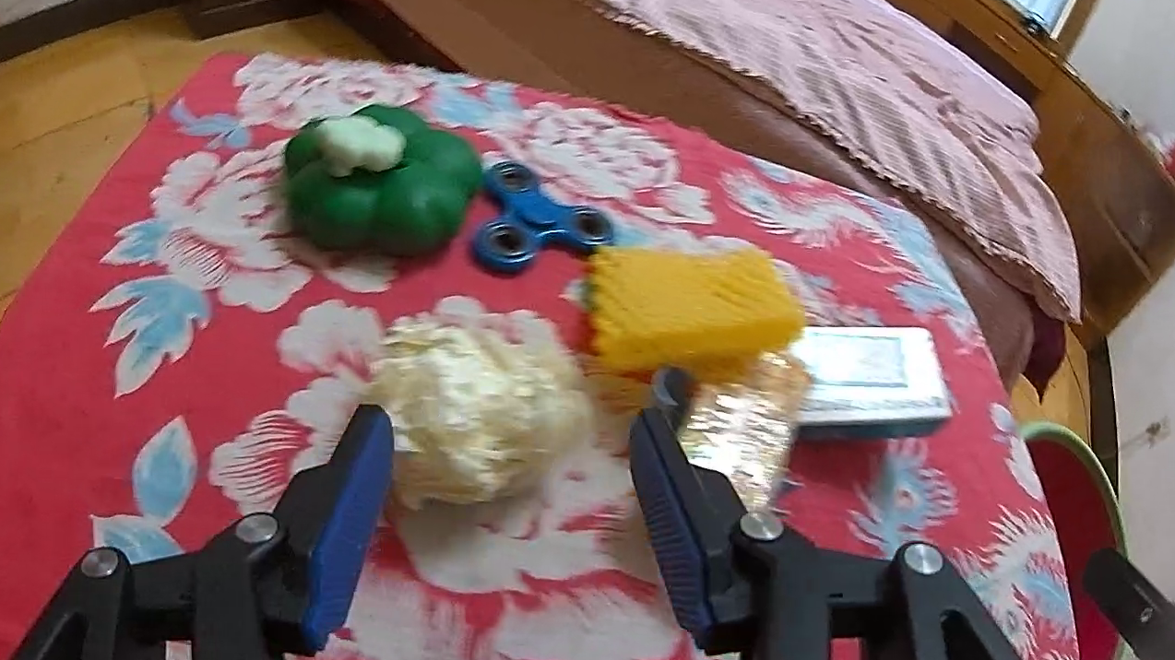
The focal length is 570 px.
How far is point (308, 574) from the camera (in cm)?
7.0
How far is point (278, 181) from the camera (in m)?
0.257
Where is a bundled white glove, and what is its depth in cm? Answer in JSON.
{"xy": [480, 410], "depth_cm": 15.1}
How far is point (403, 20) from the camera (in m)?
1.247
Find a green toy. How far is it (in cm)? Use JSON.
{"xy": [348, 202], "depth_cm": 22.3}
